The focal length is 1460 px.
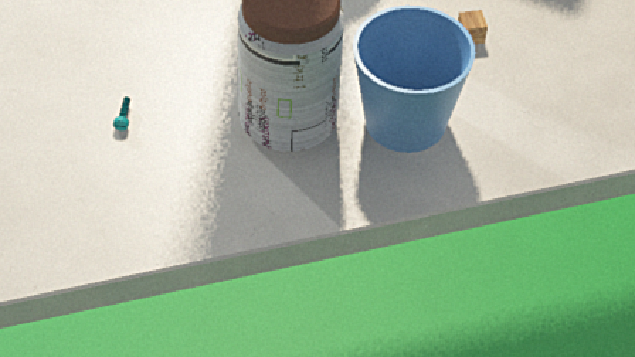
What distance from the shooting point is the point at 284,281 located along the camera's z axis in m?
1.81

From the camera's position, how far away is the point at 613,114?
109.1 cm

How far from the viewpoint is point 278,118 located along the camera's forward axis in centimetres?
102.4

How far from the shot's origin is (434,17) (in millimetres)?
1045

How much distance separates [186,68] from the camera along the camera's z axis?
1106mm

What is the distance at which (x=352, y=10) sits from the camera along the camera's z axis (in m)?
1.15

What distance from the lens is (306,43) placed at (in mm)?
970

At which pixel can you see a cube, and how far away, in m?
(474, 24), 1.119 m

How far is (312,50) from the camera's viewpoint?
3.197 ft

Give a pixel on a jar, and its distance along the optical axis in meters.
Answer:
(289, 57), 0.974 meters

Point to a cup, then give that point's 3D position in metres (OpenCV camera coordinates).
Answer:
[411, 64], at (0.070, -0.085, 1.077)
